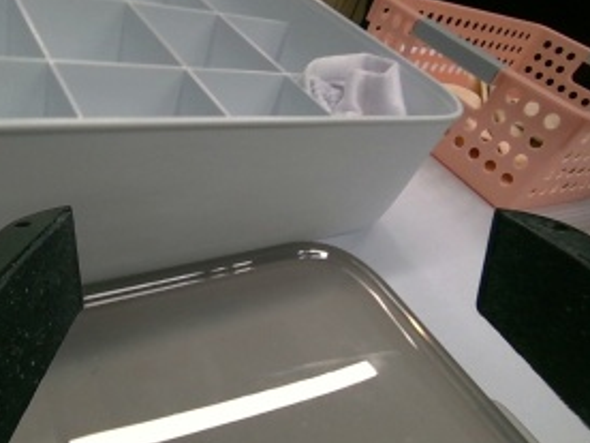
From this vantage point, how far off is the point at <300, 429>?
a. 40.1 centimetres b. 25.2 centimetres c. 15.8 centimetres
c. 15.8 centimetres

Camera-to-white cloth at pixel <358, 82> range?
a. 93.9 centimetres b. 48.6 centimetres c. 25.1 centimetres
c. 25.1 centimetres

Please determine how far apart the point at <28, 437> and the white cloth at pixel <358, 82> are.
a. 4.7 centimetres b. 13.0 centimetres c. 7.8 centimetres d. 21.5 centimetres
d. 21.5 centimetres

